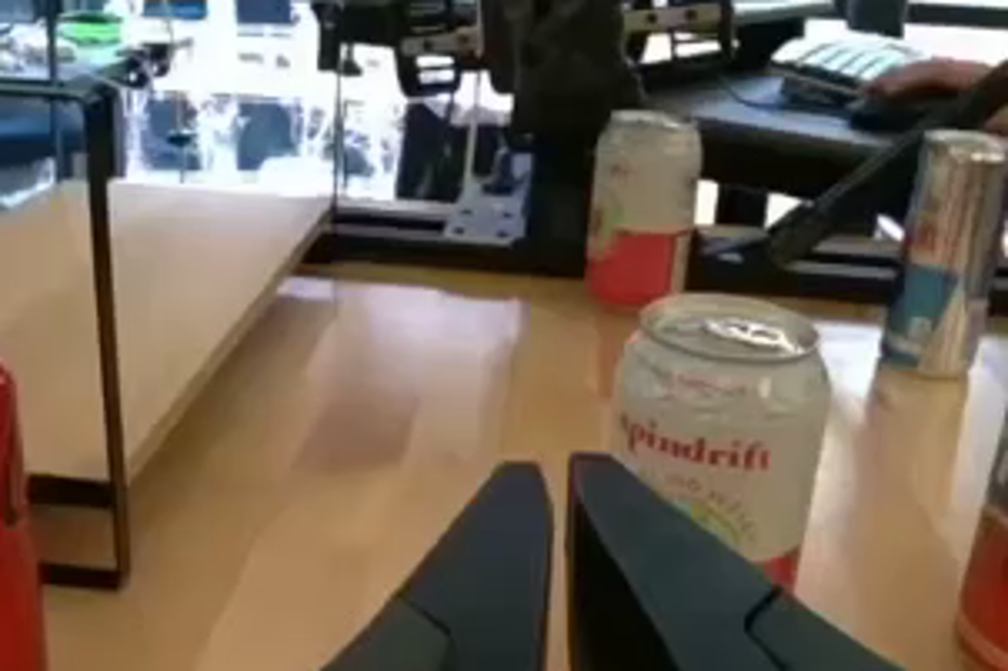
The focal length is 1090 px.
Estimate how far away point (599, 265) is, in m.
0.693
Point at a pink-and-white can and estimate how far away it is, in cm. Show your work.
Position in the image: (725, 388)
Edge pixels: (616, 413), (819, 452)
Apparent size = √((819 − 616)² + (452 − 413)²) = 207 px
True size ≈ 6.1 cm
Depth = focal length × true size / apparent size = 1090 × 6.1 / 207 = 32.1 cm
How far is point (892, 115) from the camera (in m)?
1.005
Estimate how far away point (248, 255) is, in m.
0.615
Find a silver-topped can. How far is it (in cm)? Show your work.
Position in the image: (969, 158)
Edge pixels: (925, 371), (975, 136)
Apparent size = √((975 − 925)² + (371 − 136)²) = 240 px
True size ≈ 13.5 cm
Depth = focal length × true size / apparent size = 1090 × 13.5 / 240 = 61.3 cm
